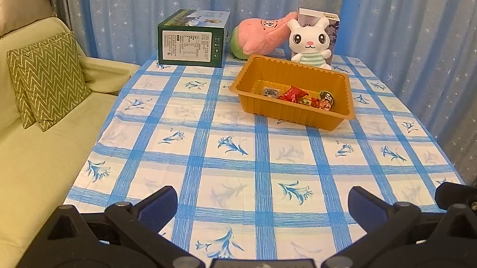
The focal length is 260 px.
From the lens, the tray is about 71.5cm away.
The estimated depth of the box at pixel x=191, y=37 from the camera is 72.1cm.
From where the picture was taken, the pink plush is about 79.3cm away.
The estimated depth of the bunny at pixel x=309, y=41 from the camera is 73.6cm.
